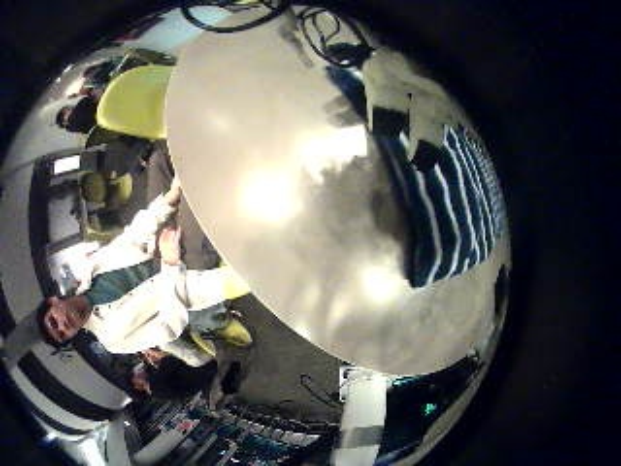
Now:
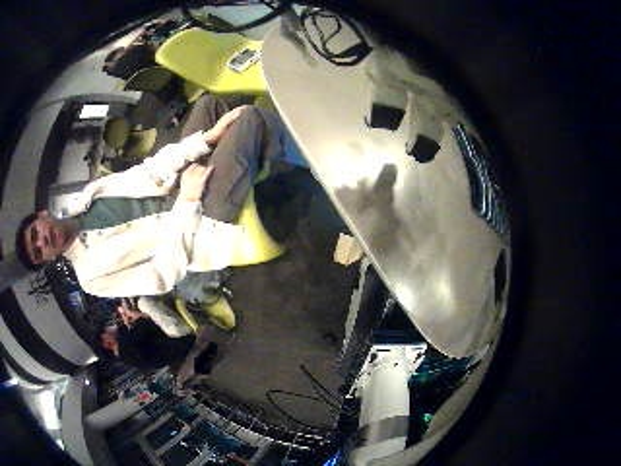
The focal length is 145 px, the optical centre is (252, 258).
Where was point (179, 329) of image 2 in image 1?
[200, 358]
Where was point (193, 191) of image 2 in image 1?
[172, 254]
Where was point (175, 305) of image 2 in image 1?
[191, 338]
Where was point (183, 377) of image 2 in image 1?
[214, 400]
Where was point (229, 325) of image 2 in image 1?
[247, 341]
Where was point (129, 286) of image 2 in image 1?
[145, 340]
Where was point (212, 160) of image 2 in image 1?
[180, 221]
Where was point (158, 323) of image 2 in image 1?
[180, 357]
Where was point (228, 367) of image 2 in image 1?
[256, 380]
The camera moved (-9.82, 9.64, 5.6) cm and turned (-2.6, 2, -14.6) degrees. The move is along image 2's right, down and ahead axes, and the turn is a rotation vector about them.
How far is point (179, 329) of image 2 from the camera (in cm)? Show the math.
In image 1: (200, 358)
Lens distortion: too large to triangulate
Estimated depth ~ 93.9 cm
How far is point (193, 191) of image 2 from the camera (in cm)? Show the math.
In image 1: (172, 254)
Lens distortion: too large to triangulate
Estimated depth ~ 38.4 cm
